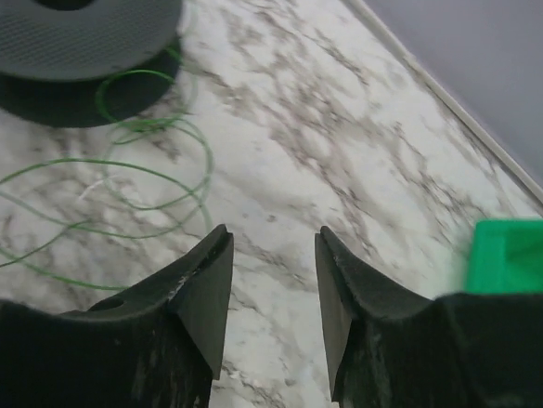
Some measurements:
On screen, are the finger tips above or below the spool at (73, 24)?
The finger tips appear below the spool at (73, 24) in the photo.
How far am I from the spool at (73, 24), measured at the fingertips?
The gap from the gripper tips to the spool at (73, 24) is around 26.9 cm.
